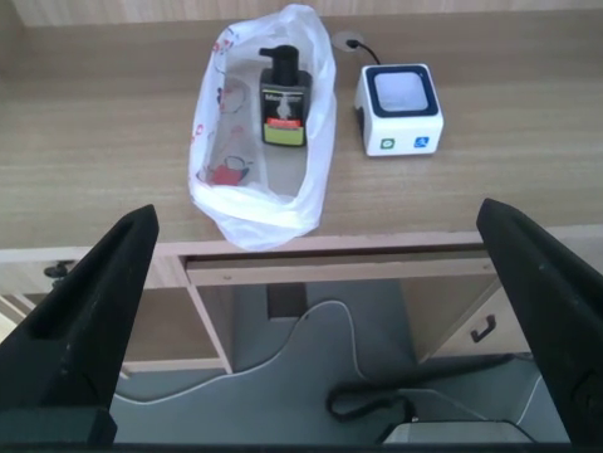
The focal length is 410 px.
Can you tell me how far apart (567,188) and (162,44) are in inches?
25.90

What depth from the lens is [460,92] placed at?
0.663m

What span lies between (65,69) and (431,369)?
3.531 feet

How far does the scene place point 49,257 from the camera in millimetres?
483

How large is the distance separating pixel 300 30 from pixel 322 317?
2.641ft

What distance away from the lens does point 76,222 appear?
1.611 ft

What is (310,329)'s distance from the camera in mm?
1166

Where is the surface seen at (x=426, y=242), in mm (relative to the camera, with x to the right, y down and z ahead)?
(151, 20, 517)

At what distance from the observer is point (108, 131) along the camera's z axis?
58.3 centimetres

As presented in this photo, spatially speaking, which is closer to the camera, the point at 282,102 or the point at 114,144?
the point at 282,102

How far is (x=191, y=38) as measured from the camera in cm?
72.2

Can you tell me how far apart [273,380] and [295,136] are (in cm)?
74.3

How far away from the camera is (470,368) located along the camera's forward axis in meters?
1.134

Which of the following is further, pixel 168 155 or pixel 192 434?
pixel 192 434

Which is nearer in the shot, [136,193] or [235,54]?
[136,193]

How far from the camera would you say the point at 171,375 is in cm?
107.9

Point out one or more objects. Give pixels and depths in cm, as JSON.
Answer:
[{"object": "scanner", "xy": [402, 107], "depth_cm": 54.8}]

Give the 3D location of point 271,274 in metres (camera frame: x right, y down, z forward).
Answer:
(-0.044, 0.071, 0.594)
